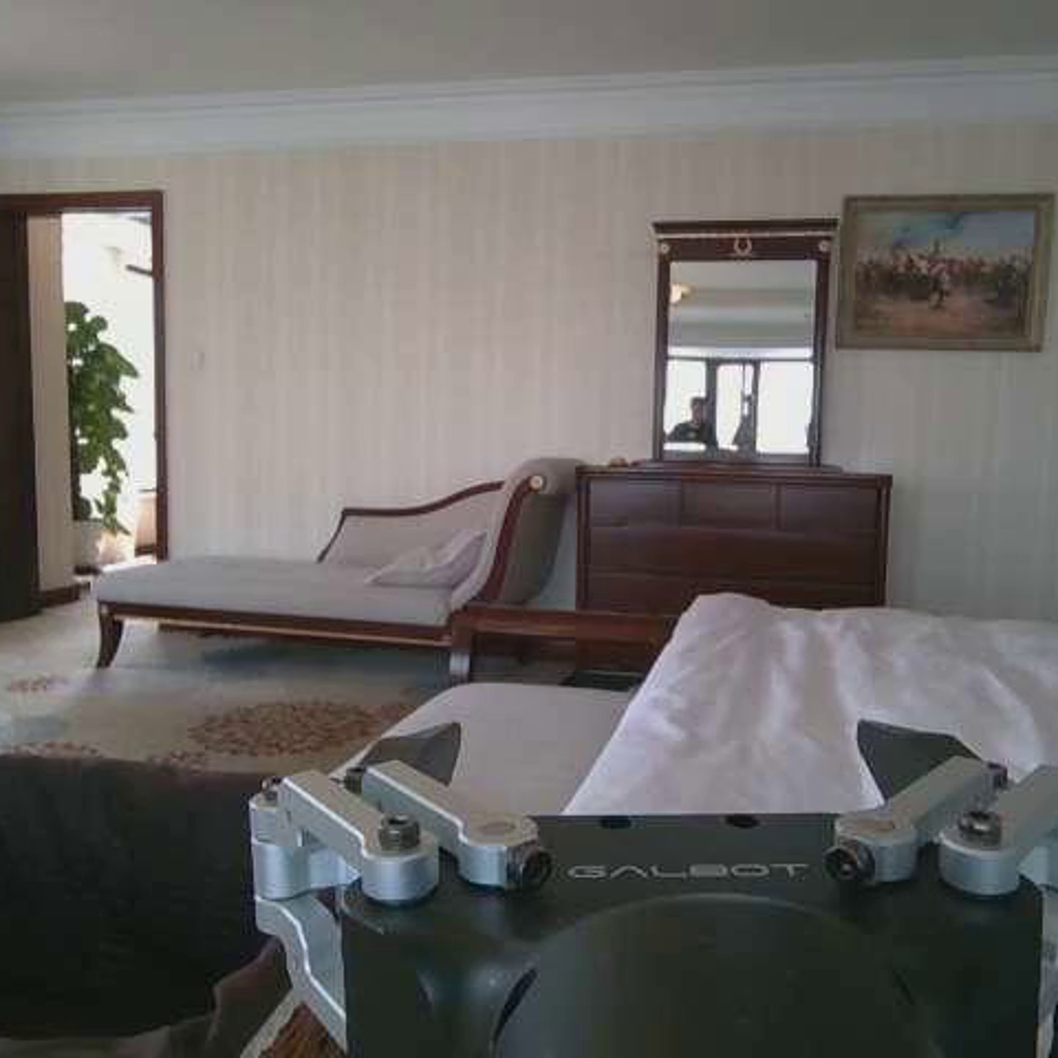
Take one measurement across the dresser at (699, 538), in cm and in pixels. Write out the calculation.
Physical size ≈ 112.0 cm
Endpoints: (578, 538), (887, 538)
Size in the image = 887 - 578 = 309 px
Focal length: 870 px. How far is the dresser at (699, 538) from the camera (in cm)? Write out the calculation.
Depth = focal length × physical size / size in the image = 870 × 112.0 / 309 = 315.3 cm
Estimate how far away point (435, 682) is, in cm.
332.0
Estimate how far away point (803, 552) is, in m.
3.144
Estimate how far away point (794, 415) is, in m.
3.551
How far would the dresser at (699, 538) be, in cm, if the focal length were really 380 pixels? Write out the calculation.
Depth = focal length × physical size / size in the image = 380 × 112.0 / 309 = 137.7 cm
